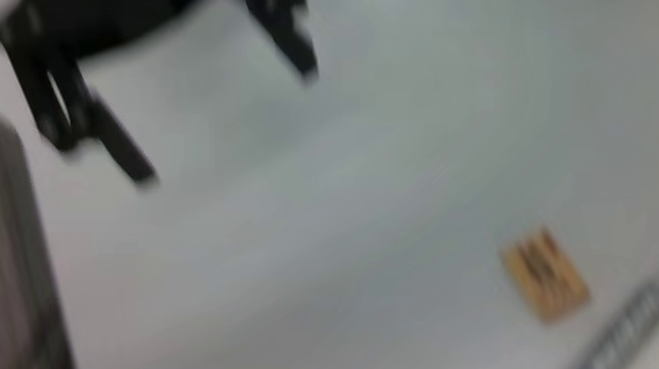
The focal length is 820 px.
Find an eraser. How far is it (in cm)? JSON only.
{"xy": [546, 276], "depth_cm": 32.4}
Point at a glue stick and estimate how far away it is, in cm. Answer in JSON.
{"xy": [614, 353], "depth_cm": 30.4}
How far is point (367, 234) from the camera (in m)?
0.37
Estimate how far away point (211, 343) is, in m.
0.36
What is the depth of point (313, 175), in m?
0.39
